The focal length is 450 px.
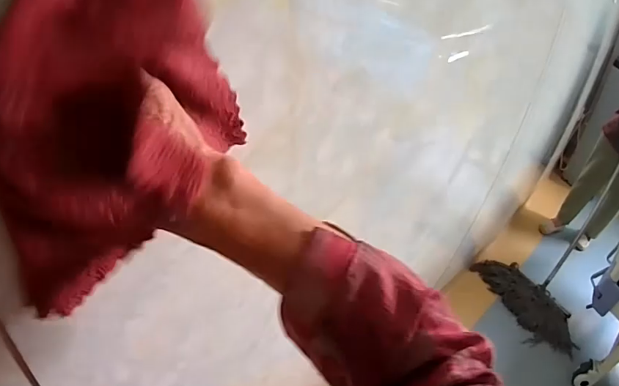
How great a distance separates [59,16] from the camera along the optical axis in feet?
0.545

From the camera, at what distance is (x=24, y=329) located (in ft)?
0.944

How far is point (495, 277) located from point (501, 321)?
0.674 feet

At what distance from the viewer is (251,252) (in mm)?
278

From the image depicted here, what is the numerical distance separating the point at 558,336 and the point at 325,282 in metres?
1.799

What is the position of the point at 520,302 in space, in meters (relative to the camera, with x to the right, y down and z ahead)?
(0.915, 0.437, 1.722)

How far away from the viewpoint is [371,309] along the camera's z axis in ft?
0.913

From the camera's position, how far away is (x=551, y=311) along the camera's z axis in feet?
5.548

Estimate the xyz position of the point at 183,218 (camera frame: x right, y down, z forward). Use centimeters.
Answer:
(-7.4, 1.5, 25.9)

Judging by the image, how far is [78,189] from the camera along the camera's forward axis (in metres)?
0.212

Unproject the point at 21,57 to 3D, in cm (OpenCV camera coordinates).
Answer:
(-12.1, -6.1, 16.0)

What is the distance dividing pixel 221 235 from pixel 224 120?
0.290 feet

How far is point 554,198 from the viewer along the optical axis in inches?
98.09

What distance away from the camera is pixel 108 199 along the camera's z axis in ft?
0.752

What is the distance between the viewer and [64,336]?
1.064 feet

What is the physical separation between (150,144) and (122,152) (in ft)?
0.061
